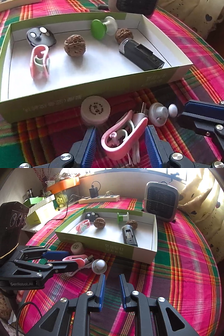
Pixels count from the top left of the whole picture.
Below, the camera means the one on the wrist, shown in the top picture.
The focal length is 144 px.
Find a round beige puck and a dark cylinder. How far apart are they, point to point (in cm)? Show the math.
Round beige puck: pixel (95, 110), depth ≈ 12.5 cm
Dark cylinder: pixel (140, 55), depth ≈ 19.0 cm
Difference in the image plane ≈ 8.2 cm
Depth difference = 19.0 - 12.5 = 6.5 cm
Straight-line distance = √(difference in the image plane² + depth difference²) = √(8.2² + 6.5²) = 10.5 cm
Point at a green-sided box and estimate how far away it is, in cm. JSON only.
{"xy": [83, 95], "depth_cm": 12.9}
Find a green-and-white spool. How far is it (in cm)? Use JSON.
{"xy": [102, 27], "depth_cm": 19.6}
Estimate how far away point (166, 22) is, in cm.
37.2
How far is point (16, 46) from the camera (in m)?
0.167
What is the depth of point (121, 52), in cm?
21.2
